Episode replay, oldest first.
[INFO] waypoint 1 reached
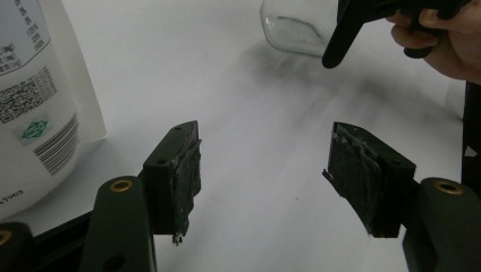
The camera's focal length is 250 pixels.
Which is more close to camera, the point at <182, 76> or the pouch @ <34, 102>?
the pouch @ <34, 102>
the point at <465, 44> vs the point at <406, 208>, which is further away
the point at <465, 44>
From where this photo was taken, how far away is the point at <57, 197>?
~0.136 metres
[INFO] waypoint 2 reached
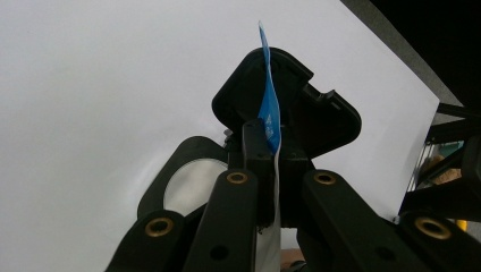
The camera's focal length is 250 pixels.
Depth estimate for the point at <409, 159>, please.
~0.360 metres
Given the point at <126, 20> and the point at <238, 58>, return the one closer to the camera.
the point at <126, 20>
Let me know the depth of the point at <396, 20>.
~1.334 metres
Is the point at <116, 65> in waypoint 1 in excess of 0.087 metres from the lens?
yes
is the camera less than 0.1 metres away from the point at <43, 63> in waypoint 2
no
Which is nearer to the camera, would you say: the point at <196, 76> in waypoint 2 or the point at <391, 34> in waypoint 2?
the point at <196, 76> in waypoint 2
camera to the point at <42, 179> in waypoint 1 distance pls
~0.119 metres
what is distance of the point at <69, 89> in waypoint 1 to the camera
~0.107 metres
